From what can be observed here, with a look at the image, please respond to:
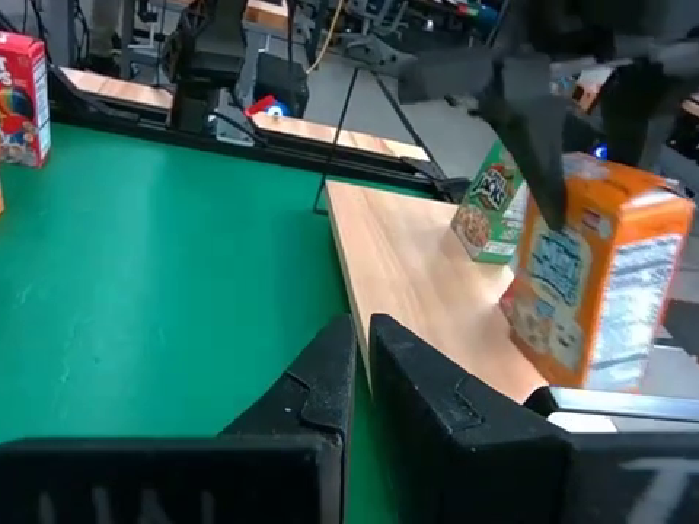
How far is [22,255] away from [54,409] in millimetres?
160

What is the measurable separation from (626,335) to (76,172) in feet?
1.702

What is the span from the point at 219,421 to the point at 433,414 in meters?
0.287

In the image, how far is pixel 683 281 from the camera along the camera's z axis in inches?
105.07

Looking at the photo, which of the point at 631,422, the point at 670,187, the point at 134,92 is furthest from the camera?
the point at 134,92

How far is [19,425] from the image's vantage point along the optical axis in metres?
0.275

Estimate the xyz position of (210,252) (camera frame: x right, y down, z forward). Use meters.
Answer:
(-0.136, -0.009, 0.458)

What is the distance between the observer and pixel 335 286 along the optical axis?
478 millimetres

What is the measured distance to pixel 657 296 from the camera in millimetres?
253

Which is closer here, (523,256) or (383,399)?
(383,399)

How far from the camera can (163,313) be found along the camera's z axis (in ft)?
1.242

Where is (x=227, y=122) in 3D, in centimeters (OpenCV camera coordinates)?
(-16.6, -18.9, 63.7)

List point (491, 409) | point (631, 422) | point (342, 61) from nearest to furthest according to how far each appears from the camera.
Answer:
point (491, 409) < point (631, 422) < point (342, 61)

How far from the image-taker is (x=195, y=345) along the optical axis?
36.3 cm

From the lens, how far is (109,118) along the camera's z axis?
22.58 inches

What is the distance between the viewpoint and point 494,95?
0.223m

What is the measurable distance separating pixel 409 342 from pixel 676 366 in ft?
7.667

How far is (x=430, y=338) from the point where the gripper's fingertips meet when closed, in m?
0.296

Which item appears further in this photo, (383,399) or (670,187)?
(670,187)

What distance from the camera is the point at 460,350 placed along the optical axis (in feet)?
1.298

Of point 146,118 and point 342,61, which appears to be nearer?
point 146,118

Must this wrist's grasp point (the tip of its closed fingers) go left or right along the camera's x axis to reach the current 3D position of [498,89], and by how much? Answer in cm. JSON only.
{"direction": "right", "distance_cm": 6.3}

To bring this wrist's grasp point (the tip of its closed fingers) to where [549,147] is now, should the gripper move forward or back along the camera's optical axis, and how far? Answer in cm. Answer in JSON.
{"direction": "forward", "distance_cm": 12.8}

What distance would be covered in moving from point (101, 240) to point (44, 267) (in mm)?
57

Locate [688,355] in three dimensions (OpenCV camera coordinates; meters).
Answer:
(1.427, 0.397, 2.068)

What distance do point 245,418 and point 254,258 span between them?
1.372ft

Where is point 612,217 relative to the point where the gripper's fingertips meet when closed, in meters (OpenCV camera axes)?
(0.119, -0.039, 0.120)
